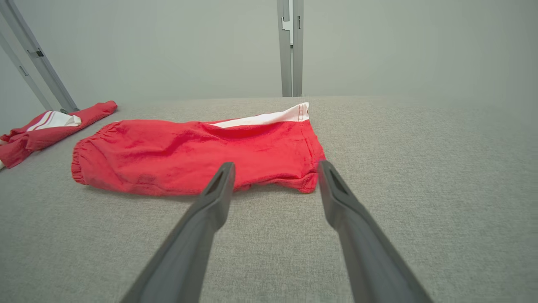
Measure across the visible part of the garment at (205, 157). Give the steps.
True span: about 32.3 cm
Opposite edges: (72, 170), (321, 146)
Apparent span = sqrt((321 - 72)^2 + (170 - 146)^2) = 250 px
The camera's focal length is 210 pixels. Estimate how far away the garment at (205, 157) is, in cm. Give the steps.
Depth = focal length * true span / apparent span = 210 * 32.3 / 250 = 27.1 cm
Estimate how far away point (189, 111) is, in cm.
43.9
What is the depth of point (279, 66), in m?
0.732
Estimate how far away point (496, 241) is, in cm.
17.9
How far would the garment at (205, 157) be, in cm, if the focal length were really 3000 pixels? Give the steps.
Depth = focal length * true span / apparent span = 3000 * 32.3 / 250 = 387.6 cm
